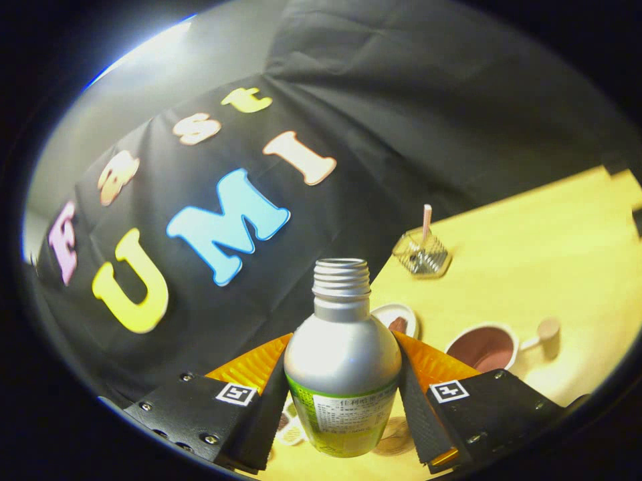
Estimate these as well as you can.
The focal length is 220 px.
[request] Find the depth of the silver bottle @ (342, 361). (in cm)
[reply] Close to 8.4 cm.
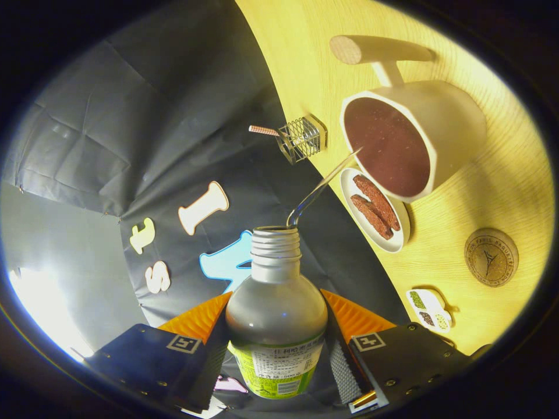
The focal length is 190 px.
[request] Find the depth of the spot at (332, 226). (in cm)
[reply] Close to 60.3 cm.
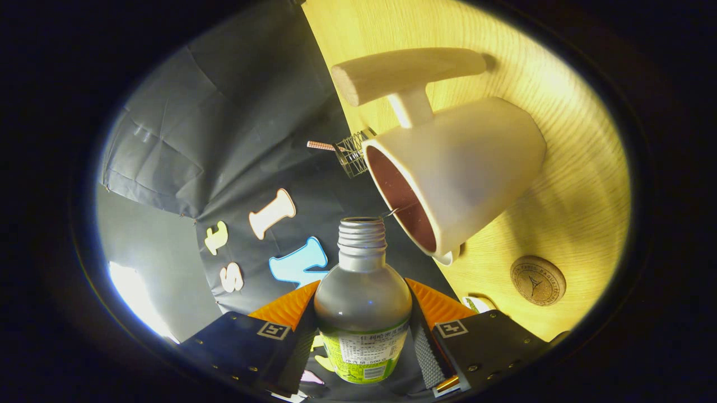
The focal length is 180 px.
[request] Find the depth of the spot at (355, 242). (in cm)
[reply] Close to 10.1 cm.
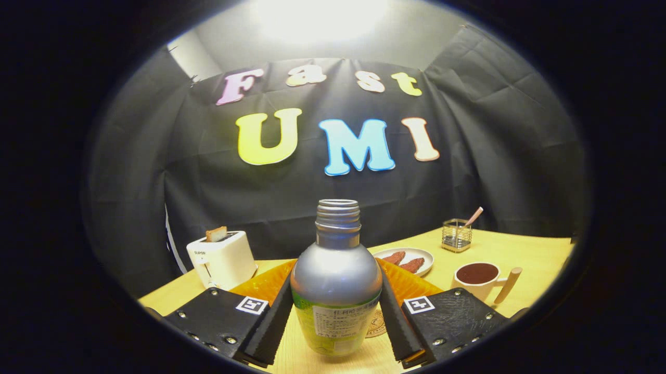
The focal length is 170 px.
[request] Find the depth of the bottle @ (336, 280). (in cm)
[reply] Close to 8.7 cm.
